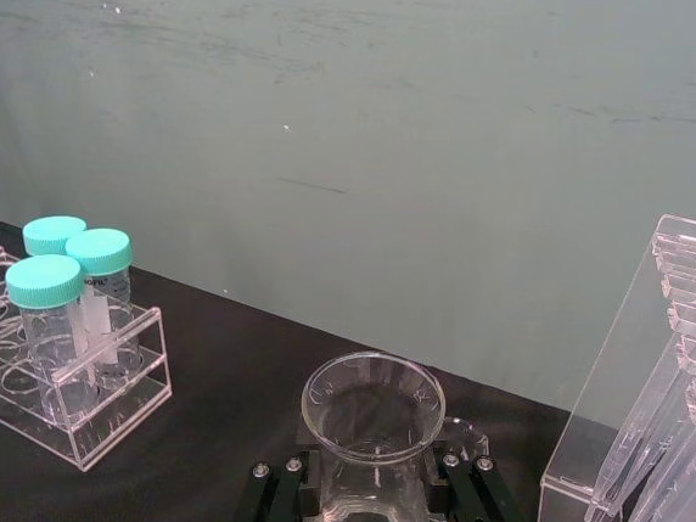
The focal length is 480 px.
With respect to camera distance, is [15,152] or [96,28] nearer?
[96,28]

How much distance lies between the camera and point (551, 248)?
68.1 centimetres

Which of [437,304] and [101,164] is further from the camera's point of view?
[101,164]

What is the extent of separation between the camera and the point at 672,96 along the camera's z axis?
538 millimetres

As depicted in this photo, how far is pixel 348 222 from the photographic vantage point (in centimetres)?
79.5

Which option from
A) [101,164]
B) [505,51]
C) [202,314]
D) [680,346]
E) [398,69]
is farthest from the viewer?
[101,164]

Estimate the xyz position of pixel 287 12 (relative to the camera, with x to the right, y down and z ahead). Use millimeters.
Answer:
(-85, -352, 676)

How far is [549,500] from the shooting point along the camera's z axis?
0.29 m

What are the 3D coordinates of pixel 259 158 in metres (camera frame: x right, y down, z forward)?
(-0.148, -0.172, 0.804)

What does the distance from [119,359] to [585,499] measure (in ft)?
0.98

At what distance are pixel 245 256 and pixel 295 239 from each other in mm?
127

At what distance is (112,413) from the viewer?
1.006 feet

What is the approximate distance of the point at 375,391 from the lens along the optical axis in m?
0.16

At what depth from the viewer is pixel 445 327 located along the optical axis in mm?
825

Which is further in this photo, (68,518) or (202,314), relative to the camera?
(202,314)

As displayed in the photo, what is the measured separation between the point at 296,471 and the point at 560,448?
8.95 inches

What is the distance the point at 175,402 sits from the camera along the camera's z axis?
337 mm

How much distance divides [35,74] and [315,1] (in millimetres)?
615

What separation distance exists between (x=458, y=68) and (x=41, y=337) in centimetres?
55.7

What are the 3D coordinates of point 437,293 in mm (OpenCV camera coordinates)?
(149, 55, 797)

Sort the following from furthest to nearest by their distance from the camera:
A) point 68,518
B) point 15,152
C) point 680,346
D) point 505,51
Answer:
point 15,152
point 505,51
point 68,518
point 680,346

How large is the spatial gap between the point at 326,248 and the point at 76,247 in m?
0.58

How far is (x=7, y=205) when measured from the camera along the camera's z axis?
116.5 centimetres
